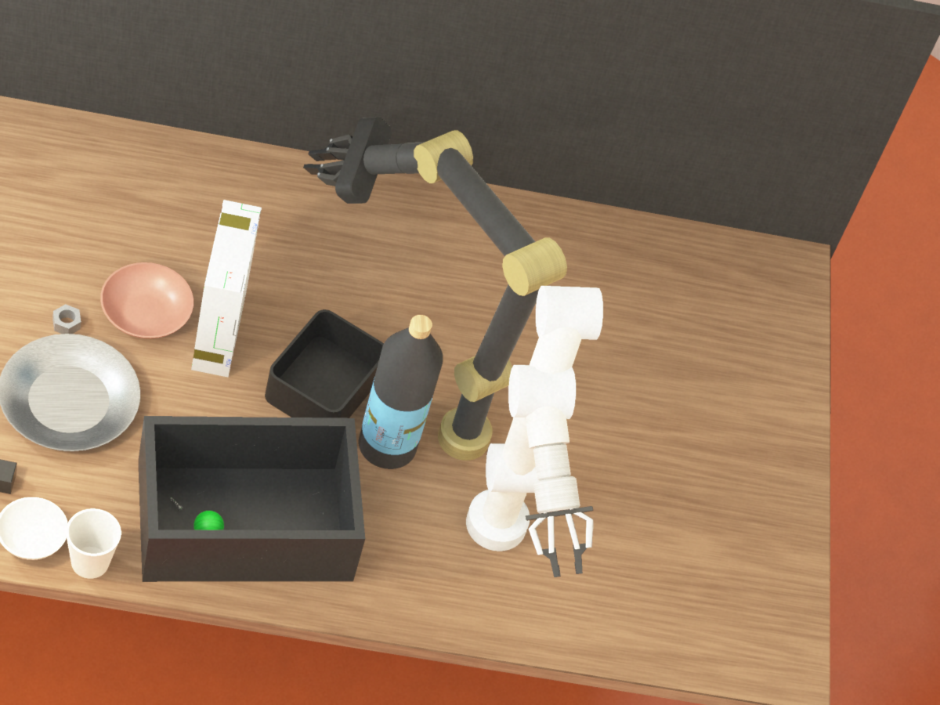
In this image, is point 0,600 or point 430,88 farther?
point 0,600

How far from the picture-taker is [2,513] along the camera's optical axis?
11.805 ft

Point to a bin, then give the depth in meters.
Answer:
[324,369], 3.870 meters

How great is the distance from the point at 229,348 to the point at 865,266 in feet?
5.980

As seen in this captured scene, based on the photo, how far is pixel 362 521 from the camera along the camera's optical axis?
141.43 inches

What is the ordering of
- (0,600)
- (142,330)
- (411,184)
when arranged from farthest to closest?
(0,600)
(411,184)
(142,330)

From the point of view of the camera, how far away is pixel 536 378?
330.6 centimetres

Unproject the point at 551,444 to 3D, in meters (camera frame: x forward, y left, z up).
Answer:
(3.307, -0.105, -0.118)

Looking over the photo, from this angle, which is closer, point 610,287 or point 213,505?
point 213,505

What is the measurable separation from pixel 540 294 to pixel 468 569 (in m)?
0.541

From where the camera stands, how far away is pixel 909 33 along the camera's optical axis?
3776mm

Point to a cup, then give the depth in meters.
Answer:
(92, 541), 3.618 meters

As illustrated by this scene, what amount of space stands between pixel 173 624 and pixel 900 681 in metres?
1.308

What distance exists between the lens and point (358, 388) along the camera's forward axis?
3782mm

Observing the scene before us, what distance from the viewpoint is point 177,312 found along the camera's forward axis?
3873mm

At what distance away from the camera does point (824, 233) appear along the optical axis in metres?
4.166

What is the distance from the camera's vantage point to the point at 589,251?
409.3cm

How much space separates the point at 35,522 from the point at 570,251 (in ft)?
3.220

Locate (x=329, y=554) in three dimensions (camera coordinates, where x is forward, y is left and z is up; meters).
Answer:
(3.602, 0.197, -0.282)
